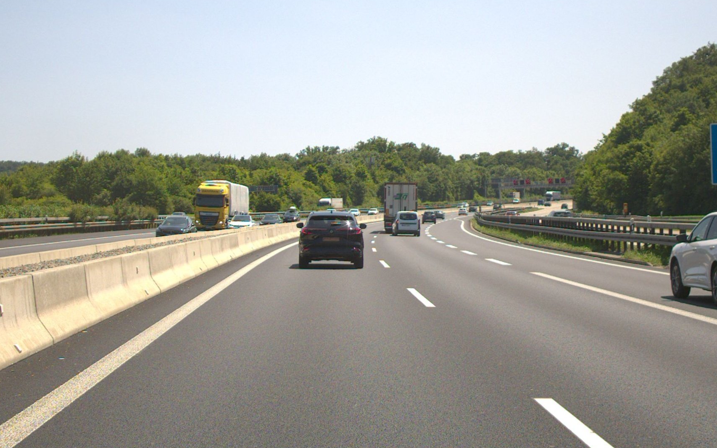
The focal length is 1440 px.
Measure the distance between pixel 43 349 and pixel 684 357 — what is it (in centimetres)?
690

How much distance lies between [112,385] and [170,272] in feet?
49.7

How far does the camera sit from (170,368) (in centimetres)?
1406

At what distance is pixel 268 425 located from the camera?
10448 millimetres

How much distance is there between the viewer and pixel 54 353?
15.3 m

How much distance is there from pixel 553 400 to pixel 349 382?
2021mm

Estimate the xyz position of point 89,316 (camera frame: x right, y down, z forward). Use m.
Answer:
(-3.42, 1.17, 18.26)

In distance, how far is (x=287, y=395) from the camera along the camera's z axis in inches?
483

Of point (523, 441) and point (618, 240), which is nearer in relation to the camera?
point (523, 441)

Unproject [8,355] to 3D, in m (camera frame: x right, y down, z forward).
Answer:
(-3.33, 1.24, 13.64)

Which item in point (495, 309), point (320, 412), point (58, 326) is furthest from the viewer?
point (495, 309)

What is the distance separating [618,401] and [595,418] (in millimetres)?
933

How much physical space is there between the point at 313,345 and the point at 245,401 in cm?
497

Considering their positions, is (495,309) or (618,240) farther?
(618,240)

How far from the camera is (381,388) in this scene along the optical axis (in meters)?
12.8

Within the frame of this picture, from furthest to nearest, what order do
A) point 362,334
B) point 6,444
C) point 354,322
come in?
point 354,322, point 362,334, point 6,444

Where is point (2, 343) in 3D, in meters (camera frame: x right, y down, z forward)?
(-3.43, 1.14, 13.84)

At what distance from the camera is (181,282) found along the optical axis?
28562 millimetres

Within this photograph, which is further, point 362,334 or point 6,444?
point 362,334

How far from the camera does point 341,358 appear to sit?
14811 millimetres

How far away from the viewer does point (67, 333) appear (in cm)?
1650

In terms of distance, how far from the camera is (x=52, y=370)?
13.8 meters

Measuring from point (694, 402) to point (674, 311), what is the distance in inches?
470
